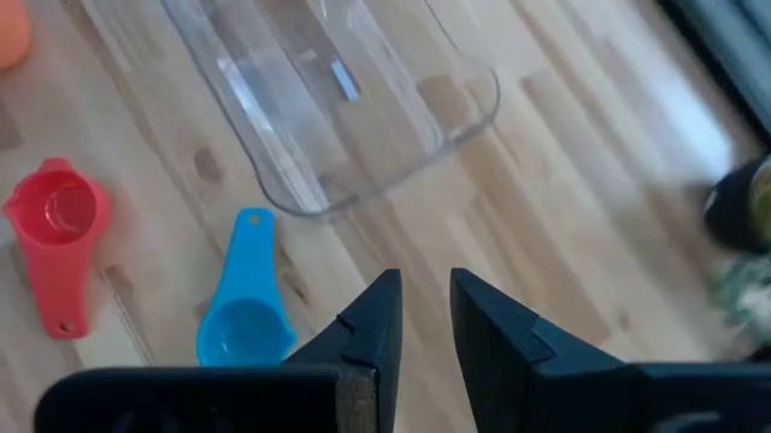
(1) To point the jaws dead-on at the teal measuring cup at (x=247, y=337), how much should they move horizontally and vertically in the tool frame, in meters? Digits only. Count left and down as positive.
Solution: [0.126, 0.142]
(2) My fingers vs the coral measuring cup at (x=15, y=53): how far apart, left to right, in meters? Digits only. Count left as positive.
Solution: 0.324
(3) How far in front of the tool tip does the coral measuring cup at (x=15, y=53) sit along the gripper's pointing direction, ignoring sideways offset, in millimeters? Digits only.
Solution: 252
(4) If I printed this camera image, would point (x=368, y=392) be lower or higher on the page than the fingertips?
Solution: Lower
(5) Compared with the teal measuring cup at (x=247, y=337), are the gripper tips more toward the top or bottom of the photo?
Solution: Top
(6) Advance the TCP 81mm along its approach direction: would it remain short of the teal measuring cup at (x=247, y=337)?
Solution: Yes
